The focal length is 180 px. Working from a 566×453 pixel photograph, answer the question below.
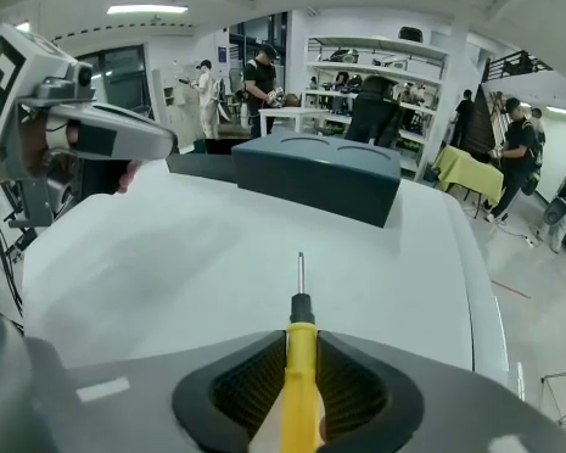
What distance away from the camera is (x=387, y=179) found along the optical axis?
18.1cm

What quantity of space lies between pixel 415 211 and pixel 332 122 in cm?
359.1

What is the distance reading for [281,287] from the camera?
0.528ft

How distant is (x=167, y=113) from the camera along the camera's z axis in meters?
3.420

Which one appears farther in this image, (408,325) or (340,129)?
(340,129)

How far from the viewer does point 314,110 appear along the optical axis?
2.288 m

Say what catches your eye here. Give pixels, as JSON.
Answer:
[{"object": "screwdriver", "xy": [298, 417]}]

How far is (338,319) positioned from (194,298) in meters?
0.130

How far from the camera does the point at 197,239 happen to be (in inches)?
8.63

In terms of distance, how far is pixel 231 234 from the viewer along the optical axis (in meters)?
0.222

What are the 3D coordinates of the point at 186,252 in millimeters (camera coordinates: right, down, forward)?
(-112, 29, 202)

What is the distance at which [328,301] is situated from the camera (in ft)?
0.481

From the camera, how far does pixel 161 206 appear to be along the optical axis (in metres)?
0.290

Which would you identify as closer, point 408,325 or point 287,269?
point 408,325

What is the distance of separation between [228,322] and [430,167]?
3.314 m

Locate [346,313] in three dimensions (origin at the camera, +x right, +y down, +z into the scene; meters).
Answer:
(0.052, 0.072, 0.136)

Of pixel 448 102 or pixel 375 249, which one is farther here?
pixel 448 102

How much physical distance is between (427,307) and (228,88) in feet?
20.124
